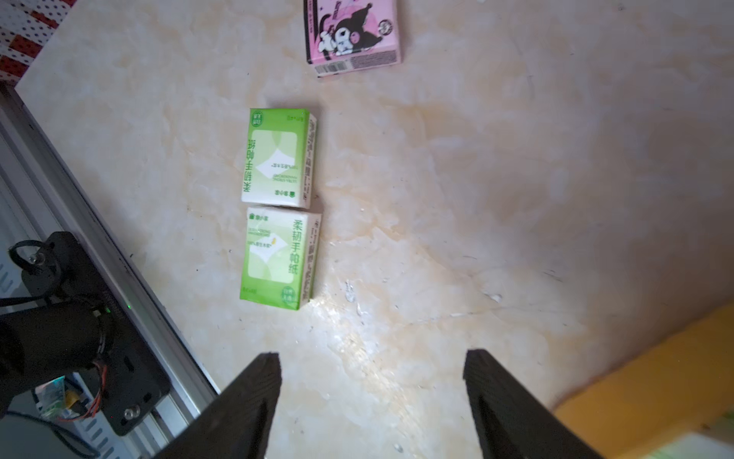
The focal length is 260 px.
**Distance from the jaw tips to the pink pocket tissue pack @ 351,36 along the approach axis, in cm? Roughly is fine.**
18 centimeters

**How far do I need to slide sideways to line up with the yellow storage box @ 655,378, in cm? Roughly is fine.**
right by 18 centimeters

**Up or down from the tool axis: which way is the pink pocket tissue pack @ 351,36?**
up

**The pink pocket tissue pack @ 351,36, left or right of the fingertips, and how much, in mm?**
left by 15 millimeters

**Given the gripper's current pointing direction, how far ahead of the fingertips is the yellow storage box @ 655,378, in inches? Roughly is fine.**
2 inches

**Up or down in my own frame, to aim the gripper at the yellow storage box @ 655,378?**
down

